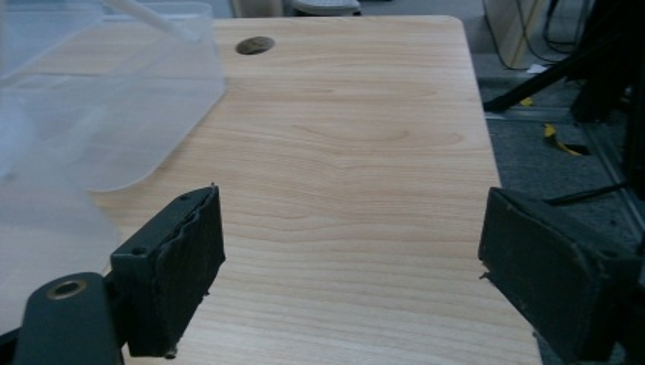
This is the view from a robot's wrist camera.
[INFO] closest to lens, pixel (413,347) or pixel (76,158): pixel (413,347)
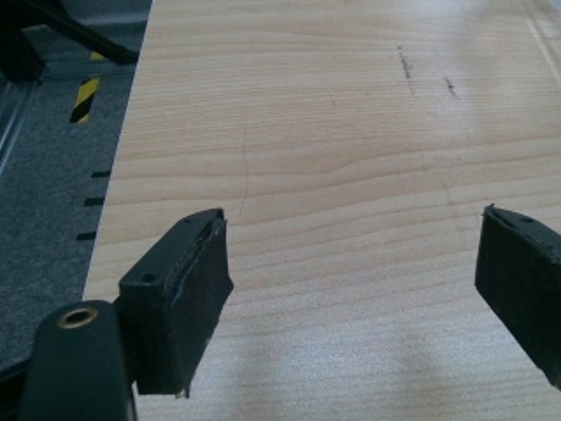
[INFO] closest to lens, pixel (16,111) or pixel (530,335): pixel (530,335)
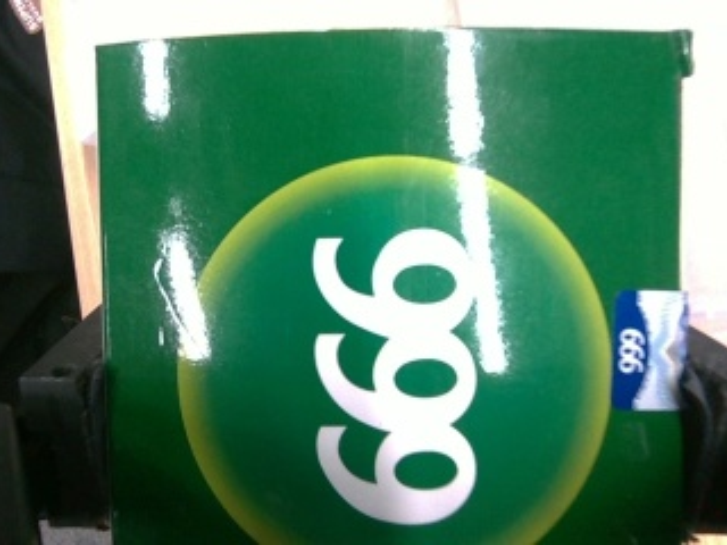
[INFO] closest to lens, pixel (623,148) or pixel (714,182): pixel (623,148)
